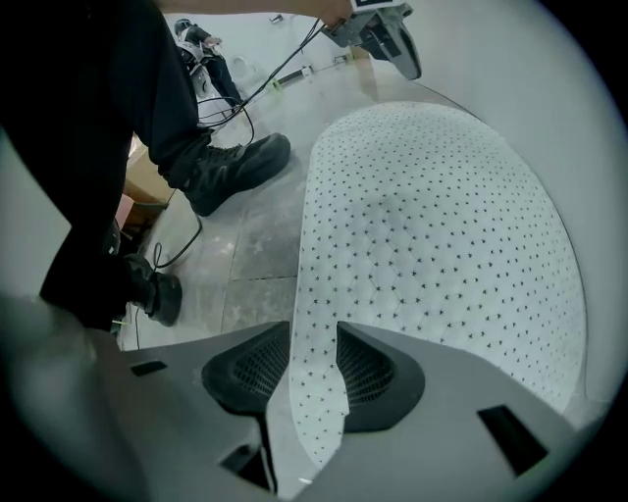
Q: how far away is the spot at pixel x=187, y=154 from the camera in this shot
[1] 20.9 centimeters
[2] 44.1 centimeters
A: [1] 20.9 centimeters
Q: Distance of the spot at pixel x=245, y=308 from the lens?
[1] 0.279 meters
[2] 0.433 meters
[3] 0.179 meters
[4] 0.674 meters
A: [3] 0.179 meters
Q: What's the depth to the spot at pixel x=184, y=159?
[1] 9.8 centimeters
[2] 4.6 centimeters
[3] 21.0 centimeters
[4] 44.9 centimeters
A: [3] 21.0 centimeters
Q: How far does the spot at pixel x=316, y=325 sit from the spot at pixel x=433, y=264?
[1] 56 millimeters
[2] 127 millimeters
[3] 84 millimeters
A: [2] 127 millimeters
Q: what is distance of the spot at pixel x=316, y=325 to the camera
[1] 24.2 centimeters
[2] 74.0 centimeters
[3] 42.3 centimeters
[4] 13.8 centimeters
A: [4] 13.8 centimeters
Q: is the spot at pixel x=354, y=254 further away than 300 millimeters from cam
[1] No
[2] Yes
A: [1] No
